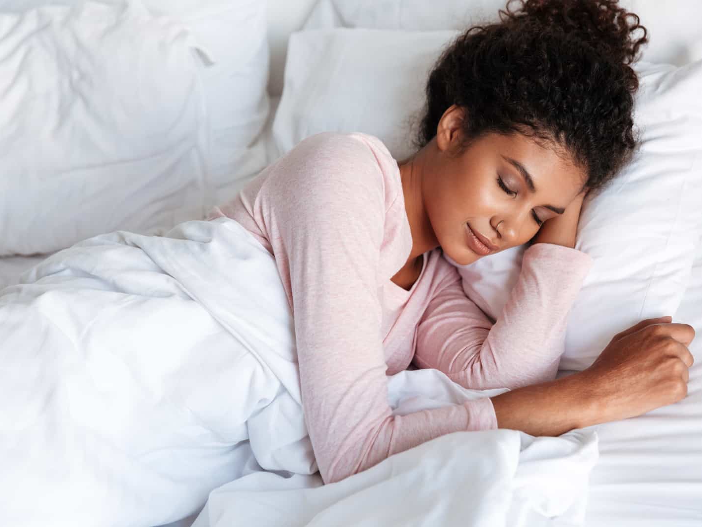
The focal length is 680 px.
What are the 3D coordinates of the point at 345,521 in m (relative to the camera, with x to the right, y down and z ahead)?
(-0.01, 0.29, 0.77)

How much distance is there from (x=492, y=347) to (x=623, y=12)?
2.18ft

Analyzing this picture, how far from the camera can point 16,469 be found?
82cm

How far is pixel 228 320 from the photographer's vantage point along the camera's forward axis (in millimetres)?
951

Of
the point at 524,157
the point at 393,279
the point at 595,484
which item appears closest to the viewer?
the point at 595,484

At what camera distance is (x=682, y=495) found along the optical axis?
826 mm

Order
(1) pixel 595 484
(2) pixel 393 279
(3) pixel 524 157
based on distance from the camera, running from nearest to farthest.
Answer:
(1) pixel 595 484 → (3) pixel 524 157 → (2) pixel 393 279

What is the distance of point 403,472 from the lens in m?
0.80

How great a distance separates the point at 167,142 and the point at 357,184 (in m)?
0.69

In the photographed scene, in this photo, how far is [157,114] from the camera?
1479 mm

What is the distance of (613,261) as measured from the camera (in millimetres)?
1097

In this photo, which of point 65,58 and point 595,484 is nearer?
point 595,484

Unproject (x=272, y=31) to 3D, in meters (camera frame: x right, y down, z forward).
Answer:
(-0.21, -0.63, 1.85)

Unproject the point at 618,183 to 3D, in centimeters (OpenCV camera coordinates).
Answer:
(45, -14, 114)

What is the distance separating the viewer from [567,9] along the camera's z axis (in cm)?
121

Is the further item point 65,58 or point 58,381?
point 65,58

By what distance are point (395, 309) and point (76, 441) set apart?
0.59 m

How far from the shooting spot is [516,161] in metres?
1.05

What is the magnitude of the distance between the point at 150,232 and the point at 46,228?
209 mm

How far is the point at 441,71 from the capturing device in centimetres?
125

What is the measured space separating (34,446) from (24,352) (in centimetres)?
12

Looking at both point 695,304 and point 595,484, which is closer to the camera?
point 595,484

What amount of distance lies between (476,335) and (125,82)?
896 millimetres
